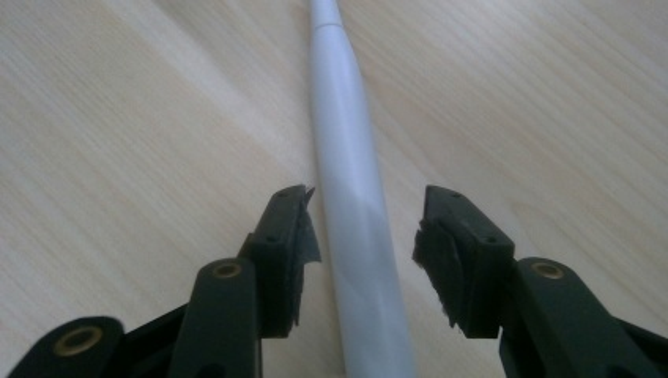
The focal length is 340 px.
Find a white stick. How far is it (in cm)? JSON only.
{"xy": [372, 317], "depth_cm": 12.5}
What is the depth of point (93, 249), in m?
0.142
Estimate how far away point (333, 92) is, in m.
0.156
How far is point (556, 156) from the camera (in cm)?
17.6
